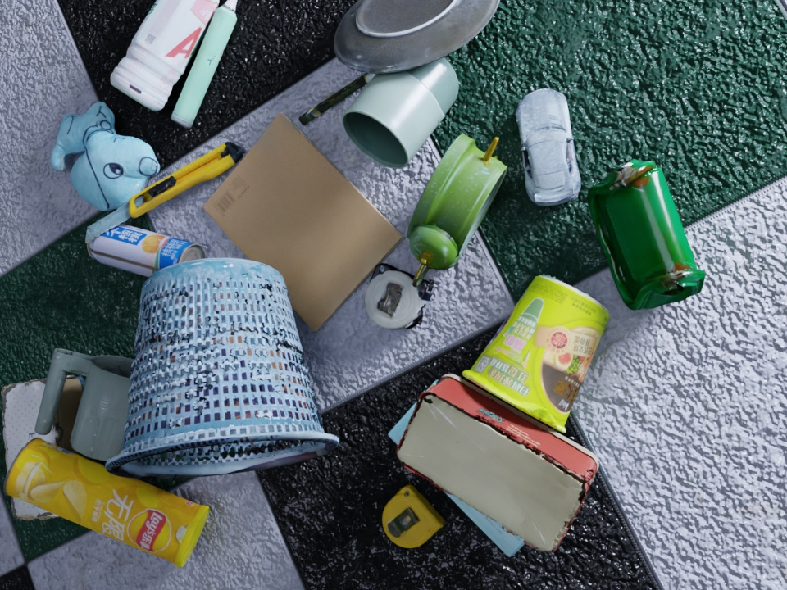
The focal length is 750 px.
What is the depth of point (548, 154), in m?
0.740
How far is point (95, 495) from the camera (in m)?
0.811
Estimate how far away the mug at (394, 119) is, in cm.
78.2
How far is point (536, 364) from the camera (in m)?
0.664
